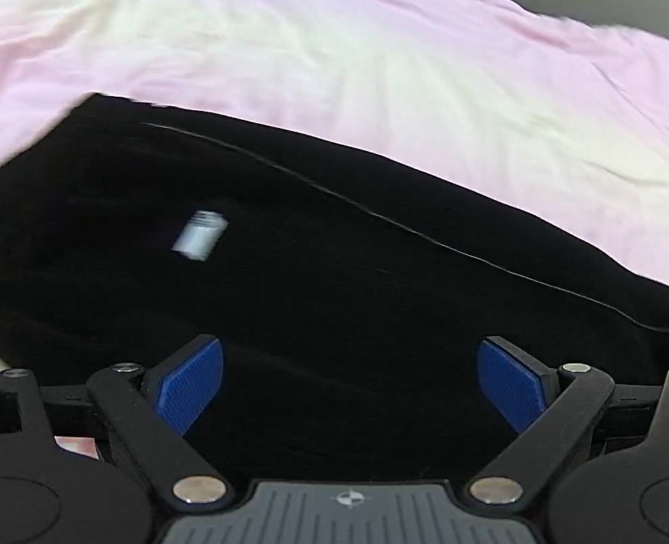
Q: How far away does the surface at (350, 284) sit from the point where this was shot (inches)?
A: roughly 11.7 inches
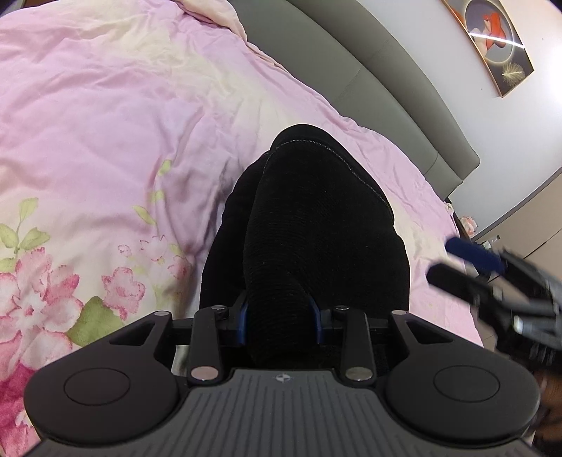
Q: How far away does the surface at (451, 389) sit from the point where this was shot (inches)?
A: roughly 1.9 inches
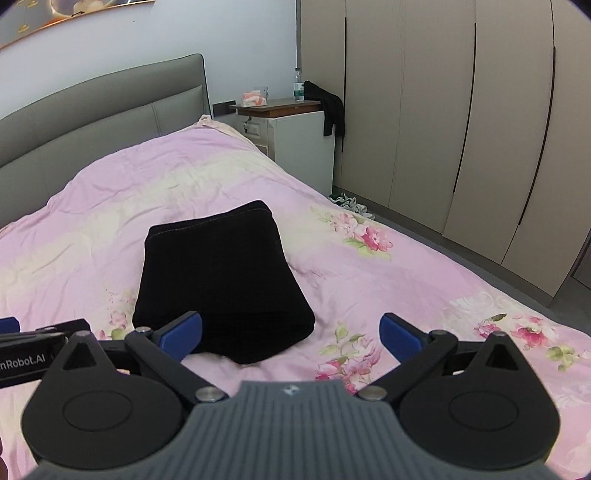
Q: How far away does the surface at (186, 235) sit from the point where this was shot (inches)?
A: roughly 20.8 inches
